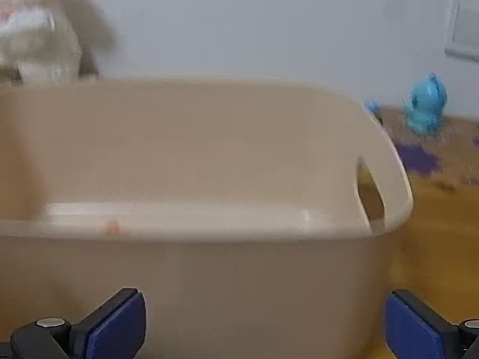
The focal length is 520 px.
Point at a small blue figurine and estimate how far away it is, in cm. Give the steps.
Position in the image: (426, 103)
Edges: (418, 133), (432, 75)
Span in the image = √((432 − 418)² + (133 − 75)²) = 60 px
Actual span ≈ 7.5 cm
Distance = focal length × actual span / span in the image = 520 × 7.5 / 60 = 65.0 cm
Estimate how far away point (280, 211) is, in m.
0.443
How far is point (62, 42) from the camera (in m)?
0.658
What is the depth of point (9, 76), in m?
0.594
